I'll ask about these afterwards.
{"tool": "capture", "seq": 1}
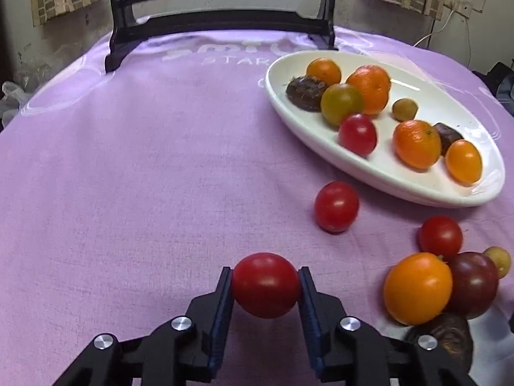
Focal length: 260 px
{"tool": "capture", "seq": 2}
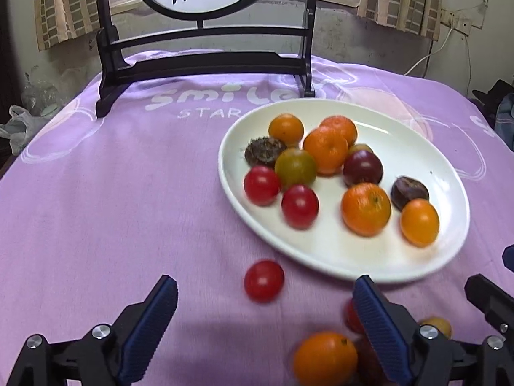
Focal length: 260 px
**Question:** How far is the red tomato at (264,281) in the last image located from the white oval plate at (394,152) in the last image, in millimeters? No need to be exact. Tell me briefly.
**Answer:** Close to 233 millimetres.

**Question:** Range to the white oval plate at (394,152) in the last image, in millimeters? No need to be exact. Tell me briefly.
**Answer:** Maybe 285 millimetres.

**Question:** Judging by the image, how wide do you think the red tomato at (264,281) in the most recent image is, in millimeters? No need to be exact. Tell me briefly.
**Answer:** I'd say 26 millimetres.

